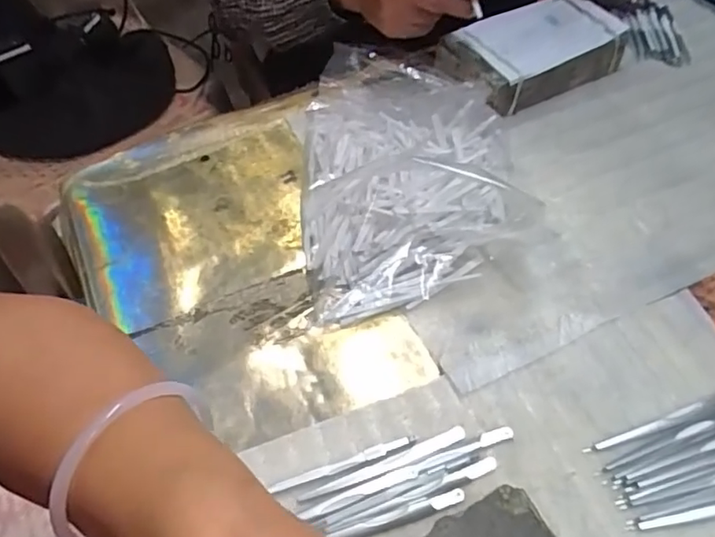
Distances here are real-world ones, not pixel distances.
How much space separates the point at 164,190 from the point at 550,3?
411 mm

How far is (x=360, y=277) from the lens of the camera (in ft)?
1.309

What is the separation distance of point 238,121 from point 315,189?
0.149 metres

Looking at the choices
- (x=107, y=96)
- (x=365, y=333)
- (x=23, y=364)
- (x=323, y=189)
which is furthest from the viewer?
(x=107, y=96)

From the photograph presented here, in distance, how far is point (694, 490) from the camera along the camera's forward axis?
31.3 centimetres

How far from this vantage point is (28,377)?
21.7 centimetres

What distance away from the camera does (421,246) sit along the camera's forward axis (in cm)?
39.5

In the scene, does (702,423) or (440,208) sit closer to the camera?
(702,423)

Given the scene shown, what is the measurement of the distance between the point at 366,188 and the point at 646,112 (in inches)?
11.19

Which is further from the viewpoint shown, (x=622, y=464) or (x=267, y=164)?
(x=267, y=164)

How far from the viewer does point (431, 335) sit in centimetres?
38.7

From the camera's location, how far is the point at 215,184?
0.488 m

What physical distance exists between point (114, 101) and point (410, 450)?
688 millimetres

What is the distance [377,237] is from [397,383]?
101 millimetres

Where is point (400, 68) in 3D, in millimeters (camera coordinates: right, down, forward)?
(34, -158, 451)

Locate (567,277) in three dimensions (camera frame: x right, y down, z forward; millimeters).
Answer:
(150, 6, 405)

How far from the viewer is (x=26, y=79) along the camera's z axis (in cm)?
79.0

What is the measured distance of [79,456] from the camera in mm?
184

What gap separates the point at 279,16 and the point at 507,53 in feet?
0.765

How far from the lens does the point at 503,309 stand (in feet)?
1.281

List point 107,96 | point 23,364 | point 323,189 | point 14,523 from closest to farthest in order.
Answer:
point 23,364
point 323,189
point 14,523
point 107,96

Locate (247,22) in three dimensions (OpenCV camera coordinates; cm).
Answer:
(-12.3, -27.5, 63.4)

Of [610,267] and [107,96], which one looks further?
[107,96]
